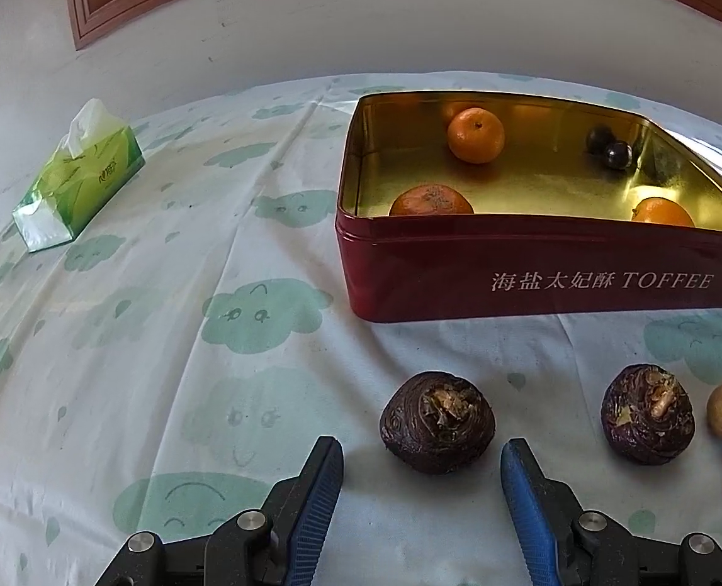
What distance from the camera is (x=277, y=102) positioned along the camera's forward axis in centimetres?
45.0

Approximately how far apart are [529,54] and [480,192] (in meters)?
0.510

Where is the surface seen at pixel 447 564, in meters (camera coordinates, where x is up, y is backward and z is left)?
(-0.080, -0.092, -0.023)

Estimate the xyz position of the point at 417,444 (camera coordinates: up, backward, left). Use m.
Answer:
(-0.045, -0.108, -0.016)

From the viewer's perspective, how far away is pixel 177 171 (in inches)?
13.05

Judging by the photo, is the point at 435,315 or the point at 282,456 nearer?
the point at 282,456

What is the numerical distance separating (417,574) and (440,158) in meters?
0.263

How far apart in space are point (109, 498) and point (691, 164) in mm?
385

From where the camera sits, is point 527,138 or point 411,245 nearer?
point 411,245

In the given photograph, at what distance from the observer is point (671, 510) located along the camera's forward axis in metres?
0.085

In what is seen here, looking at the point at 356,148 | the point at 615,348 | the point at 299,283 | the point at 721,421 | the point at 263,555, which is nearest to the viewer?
the point at 263,555

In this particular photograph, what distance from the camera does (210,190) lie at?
0.931 feet

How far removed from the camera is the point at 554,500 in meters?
0.071

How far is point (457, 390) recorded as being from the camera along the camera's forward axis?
114 mm

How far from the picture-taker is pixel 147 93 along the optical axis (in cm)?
64.8

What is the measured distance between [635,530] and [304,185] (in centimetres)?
26.9

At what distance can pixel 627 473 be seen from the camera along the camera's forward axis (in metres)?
0.100

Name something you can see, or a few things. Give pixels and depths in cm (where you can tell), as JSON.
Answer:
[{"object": "red TOFFEE tin", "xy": [544, 221], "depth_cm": 12.6}, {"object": "green tissue pack", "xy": [78, 177]}, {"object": "small dark fruit", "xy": [617, 153], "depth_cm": 24.8}, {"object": "cloud-print cloth", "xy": [165, 359], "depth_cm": 16.5}, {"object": "dark water chestnut", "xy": [436, 422]}]
